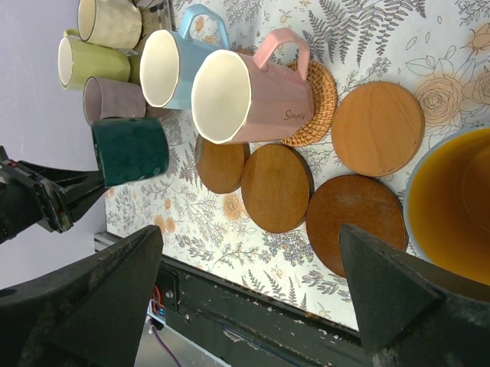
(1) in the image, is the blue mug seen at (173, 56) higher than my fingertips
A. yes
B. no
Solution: A.
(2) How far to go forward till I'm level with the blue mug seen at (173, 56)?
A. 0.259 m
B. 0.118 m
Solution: A.
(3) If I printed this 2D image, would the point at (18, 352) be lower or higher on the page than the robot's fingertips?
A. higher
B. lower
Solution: B.
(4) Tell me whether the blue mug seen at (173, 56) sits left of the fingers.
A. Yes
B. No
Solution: A.
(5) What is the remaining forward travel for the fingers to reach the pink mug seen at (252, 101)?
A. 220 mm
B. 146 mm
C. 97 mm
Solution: B.
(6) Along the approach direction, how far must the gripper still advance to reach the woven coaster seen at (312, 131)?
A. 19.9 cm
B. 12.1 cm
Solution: A.
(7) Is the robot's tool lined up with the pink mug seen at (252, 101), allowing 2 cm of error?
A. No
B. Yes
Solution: A.
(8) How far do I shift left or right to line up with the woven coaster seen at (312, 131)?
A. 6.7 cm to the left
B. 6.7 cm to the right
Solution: B.
